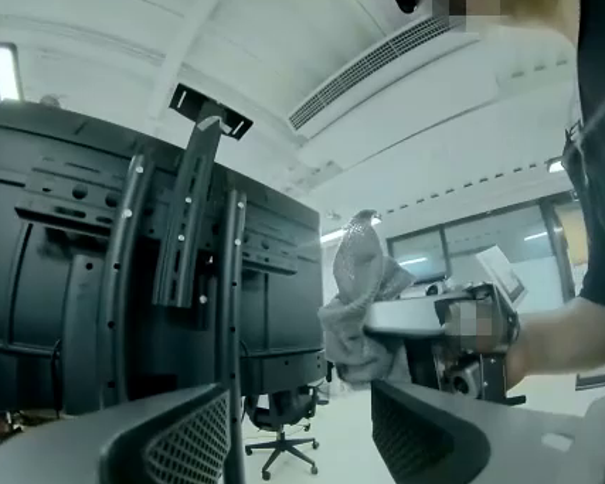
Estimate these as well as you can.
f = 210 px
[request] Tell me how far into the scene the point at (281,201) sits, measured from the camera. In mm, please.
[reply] ~824 mm
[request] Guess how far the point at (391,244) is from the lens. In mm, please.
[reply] ~3907 mm
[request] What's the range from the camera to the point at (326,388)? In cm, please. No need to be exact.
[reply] ~291 cm
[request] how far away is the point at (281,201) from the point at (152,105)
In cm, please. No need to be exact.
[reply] ~153 cm
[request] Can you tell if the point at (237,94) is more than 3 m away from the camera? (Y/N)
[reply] N
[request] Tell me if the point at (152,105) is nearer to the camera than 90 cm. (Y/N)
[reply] N
